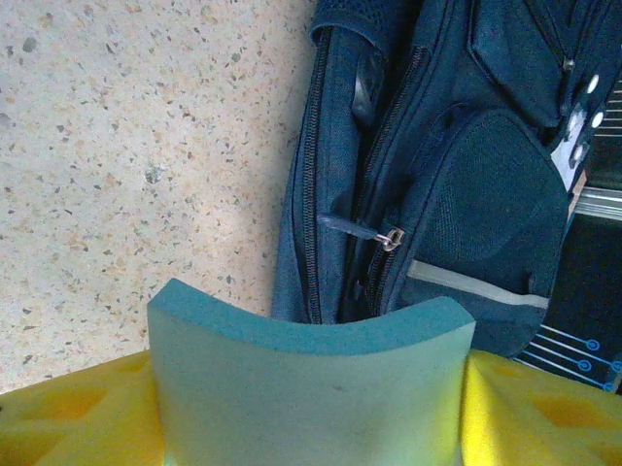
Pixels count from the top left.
Q1. Which has more distance from the camera: point [486, 282] or point [344, 390]?
A1. point [486, 282]

Q2. Depth comparison between point [619, 357] and point [34, 141]: which is farther?
A2. point [619, 357]

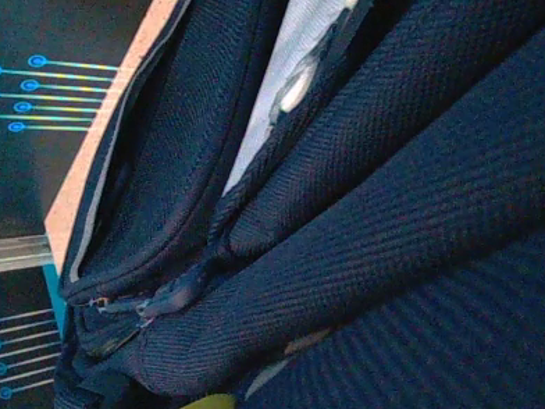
Q3. Which has more distance from the camera: point [125, 34] or point [27, 189]?
A3. point [27, 189]

Q4. Depth comparison between point [35, 84] and point [46, 159]: which is farther?
A4. point [46, 159]

